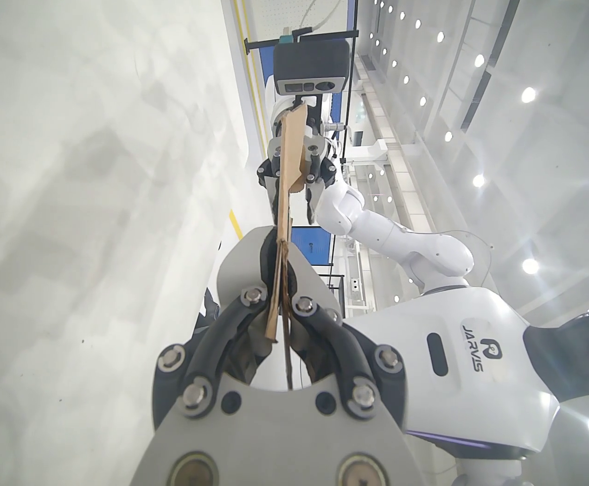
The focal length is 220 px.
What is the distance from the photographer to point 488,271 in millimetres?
3983

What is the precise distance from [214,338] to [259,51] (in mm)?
3184

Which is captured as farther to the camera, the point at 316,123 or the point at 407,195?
the point at 407,195

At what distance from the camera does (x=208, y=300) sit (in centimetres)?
89.7

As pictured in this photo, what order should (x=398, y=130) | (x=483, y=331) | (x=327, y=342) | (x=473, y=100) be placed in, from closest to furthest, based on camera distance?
1. (x=327, y=342)
2. (x=483, y=331)
3. (x=473, y=100)
4. (x=398, y=130)

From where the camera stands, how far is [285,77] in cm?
19.3

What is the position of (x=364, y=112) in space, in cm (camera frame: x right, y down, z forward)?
(194.9, -362.9, 624.6)

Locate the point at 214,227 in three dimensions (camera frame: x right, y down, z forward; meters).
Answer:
(-0.152, -0.029, 0.418)

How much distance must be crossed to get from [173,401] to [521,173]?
493.8 centimetres

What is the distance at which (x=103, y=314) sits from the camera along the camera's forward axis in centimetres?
17.9

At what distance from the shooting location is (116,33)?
0.180 metres

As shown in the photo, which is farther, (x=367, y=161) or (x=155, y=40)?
(x=367, y=161)

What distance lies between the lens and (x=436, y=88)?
185.92 inches

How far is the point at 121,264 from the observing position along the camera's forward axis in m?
0.200

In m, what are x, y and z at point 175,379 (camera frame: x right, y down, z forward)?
(-0.036, 0.042, 0.064)

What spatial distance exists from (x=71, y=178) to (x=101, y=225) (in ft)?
0.141

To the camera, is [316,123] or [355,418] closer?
[355,418]

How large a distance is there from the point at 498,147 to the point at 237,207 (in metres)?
4.406

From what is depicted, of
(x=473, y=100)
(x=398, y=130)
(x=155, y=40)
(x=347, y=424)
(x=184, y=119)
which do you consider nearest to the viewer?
(x=347, y=424)

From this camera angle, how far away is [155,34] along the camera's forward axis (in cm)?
23.2

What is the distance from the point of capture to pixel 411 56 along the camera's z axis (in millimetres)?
5334

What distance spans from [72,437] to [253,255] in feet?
0.694

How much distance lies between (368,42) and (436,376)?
854.3 centimetres
